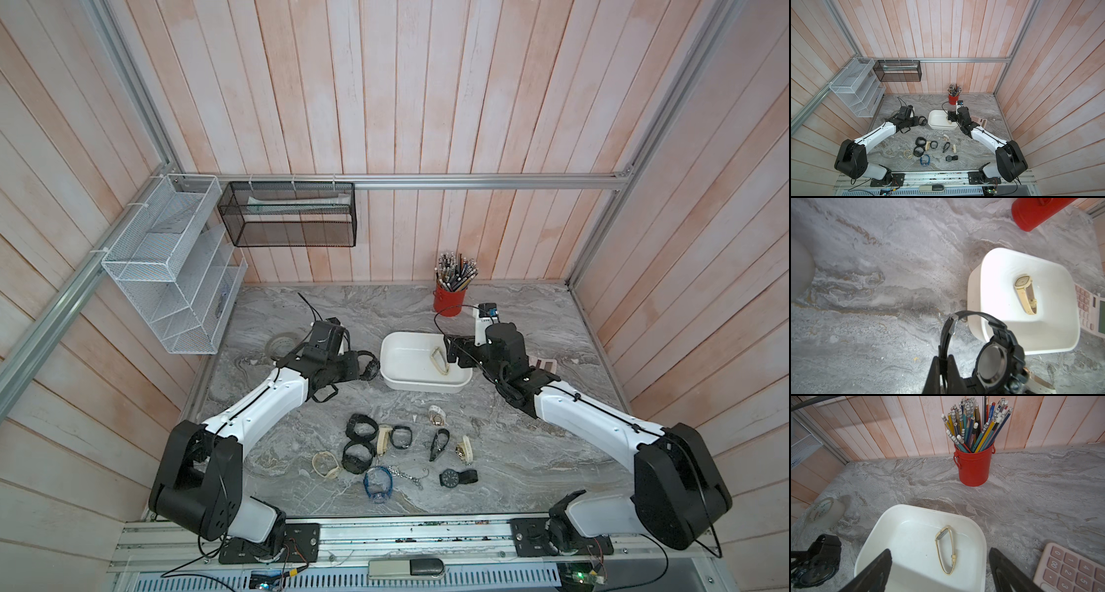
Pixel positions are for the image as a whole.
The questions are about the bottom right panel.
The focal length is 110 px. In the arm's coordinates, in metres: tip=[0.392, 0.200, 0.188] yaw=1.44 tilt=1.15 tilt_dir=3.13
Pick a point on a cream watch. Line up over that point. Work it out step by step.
Cream watch: at (946, 549)
Spot straight below the gripper: (962, 573)
Error right in the picture ≈ -0.033 m
Error up in the picture ≈ 0.045 m
Picture right, in the arm's axes = (cos(yaw), sin(yaw)) = (cos(1.44), sin(1.44)) = (0.130, 0.991)
Picture up, in the arm's axes = (-sin(yaw), cos(yaw)) = (-0.991, 0.130)
Move = error right × picture right + error up × picture up = -0.033 × (0.130, 0.991) + 0.045 × (-0.991, 0.130) = (-0.049, -0.027) m
New position = tip + move = (0.392, 0.200) + (-0.049, -0.027) = (0.343, 0.173) m
Length of the move = √((-0.049)² + (-0.027)²) = 0.056 m
Lined up already (within 0.02 m)? 0.056 ≥ 0.02, so no
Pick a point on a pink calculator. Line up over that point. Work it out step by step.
Pink calculator: at (1071, 567)
Spot straight below the gripper: (962, 573)
Error right in the picture ≈ 0.184 m
Error up in the picture ≈ 0.006 m
Picture right, in the arm's axes = (cos(yaw), sin(yaw)) = (cos(1.44), sin(1.44)) = (0.130, 0.991)
Picture up, in the arm's axes = (-sin(yaw), cos(yaw)) = (-0.991, 0.130)
Move = error right × picture right + error up × picture up = 0.184 × (0.130, 0.991) + 0.006 × (-0.991, 0.130) = (0.018, 0.183) m
New position = tip + move = (0.392, 0.200) + (0.018, 0.183) = (0.410, 0.383) m
Length of the move = √(0.018² + 0.183²) = 0.184 m
Lined up already (within 0.02 m)? 0.184 ≥ 0.02, so no
